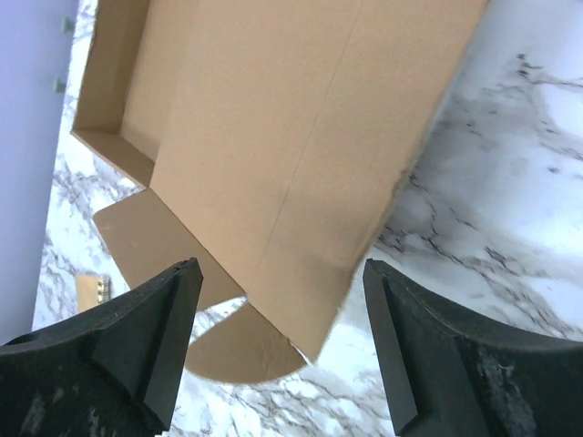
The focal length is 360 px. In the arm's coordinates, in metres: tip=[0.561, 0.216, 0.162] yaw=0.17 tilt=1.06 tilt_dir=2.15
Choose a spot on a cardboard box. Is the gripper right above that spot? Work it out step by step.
Cardboard box: at (270, 120)
Spot straight below the gripper: (336, 261)
Gap right in the picture ≈ -0.048 m
Gap up in the picture ≈ 0.087 m
Picture right, in the arm's axes = (cos(yaw), sin(yaw)) = (cos(0.17), sin(0.17)) = (0.986, 0.169)
Picture up, in the arm's axes = (-sin(yaw), cos(yaw)) = (-0.169, 0.986)
Move = gap right × picture right + gap up × picture up = -0.048 × (0.986, 0.169) + 0.087 × (-0.169, 0.986) = (-0.062, 0.078) m
Target = tip + move = (0.561, 0.216) + (-0.062, 0.078) = (0.499, 0.294) m
Distance to move = √((-0.062)² + 0.078²) = 0.100 m
Lined up (within 0.02 m)? 0.100 ≥ 0.02, so no
